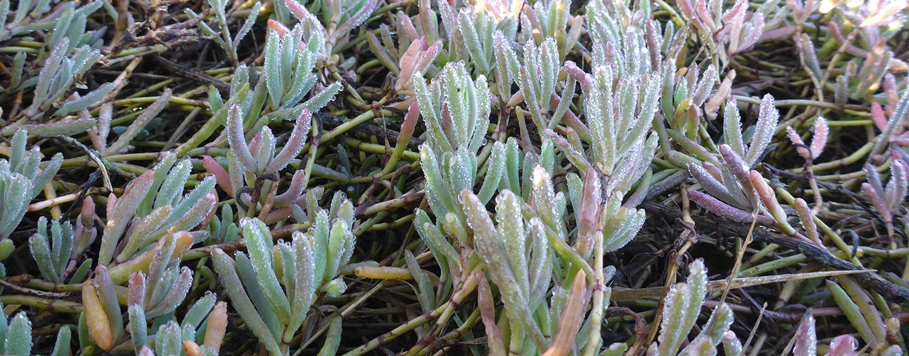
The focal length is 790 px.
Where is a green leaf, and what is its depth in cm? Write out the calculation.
Pixel: (264, 265)
Endpoints: (248, 218), (285, 324)
Apparent size = √((285 − 248)² + (324 − 218)²) = 112 px
Actual size ≈ 2.9 cm
Depth = focal length × actual size / apparent size = 790 × 2.9 / 112 = 20.5 cm
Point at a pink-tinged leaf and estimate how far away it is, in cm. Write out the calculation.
Pixel: (123, 214)
Endpoints: (98, 263), (148, 171)
Apparent size = √((148 − 98)² + (263 − 171)²) = 105 px
Actual size ≈ 2.9 cm
Depth = focal length × actual size / apparent size = 790 × 2.9 / 105 = 21.8 cm
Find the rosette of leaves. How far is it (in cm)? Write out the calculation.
Pixel: (615, 126)
Endpoints: (610, 195), (639, 50)
Apparent size = √((639 − 610)² + (195 − 50)²) = 148 px
Actual size ≈ 4.3 cm
Depth = focal length × actual size / apparent size = 790 × 4.3 / 148 = 23.0 cm
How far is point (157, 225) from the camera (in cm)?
22.0
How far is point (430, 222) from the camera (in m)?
0.23
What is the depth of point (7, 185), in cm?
22.0
